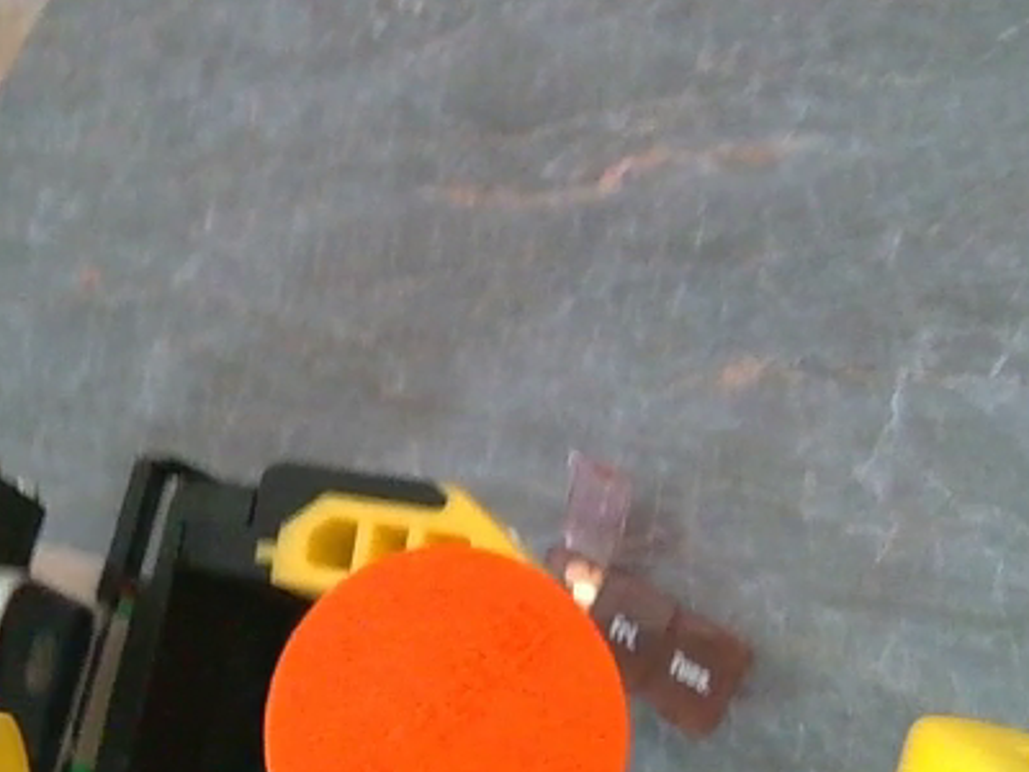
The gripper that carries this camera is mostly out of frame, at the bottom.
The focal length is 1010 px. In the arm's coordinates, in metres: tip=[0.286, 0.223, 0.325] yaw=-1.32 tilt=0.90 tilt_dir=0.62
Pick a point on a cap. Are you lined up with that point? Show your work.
Cap: pixel (446, 734)
Where the gripper would land if lowered vertically: (618, 763)
Gap right in the picture ≈ -0.021 m
Gap up in the picture ≈ 0.003 m
Picture right, in the arm's axes = (cos(yaw), sin(yaw)) = (cos(-1.32), sin(-1.32)) = (0.248, -0.969)
Picture up, in the arm's axes = (-sin(yaw), cos(yaw)) = (0.969, 0.248)
Move = gap right × picture right + gap up × picture up = -0.021 × (0.248, -0.969) + 0.003 × (0.969, 0.248) = (-0.002, 0.021) m
Goal = tip + move = (0.286, 0.223) + (-0.002, 0.021) = (0.284, 0.244) m
Distance to move = √((-0.002)² + 0.021²) = 0.021 m
Lined up (within 0.02 m)? 0.021 ≥ 0.02, so no
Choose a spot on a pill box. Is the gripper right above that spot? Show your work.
Pill box: pixel (649, 631)
Where the gripper would land if lowered vertically: (618, 763)
Gap right in the picture ≈ -0.055 m (measured in the arm's xy plane; from this camera angle, the point appears right of the landing spot)
Gap up in the picture ≈ 0.046 m
Picture right, in the arm's axes = (cos(yaw), sin(yaw)) = (cos(-1.32), sin(-1.32)) = (0.248, -0.969)
Picture up, in the arm's axes = (-sin(yaw), cos(yaw)) = (0.969, 0.248)
Move = gap right × picture right + gap up × picture up = -0.055 × (0.248, -0.969) + 0.046 × (0.969, 0.248) = (0.031, 0.065) m
Goal = tip + move = (0.286, 0.223) + (0.031, 0.065) = (0.317, 0.288) m
Distance to move = √(0.031² + 0.065²) = 0.072 m
Lined up (within 0.02 m)? 0.072 ≥ 0.02, so no
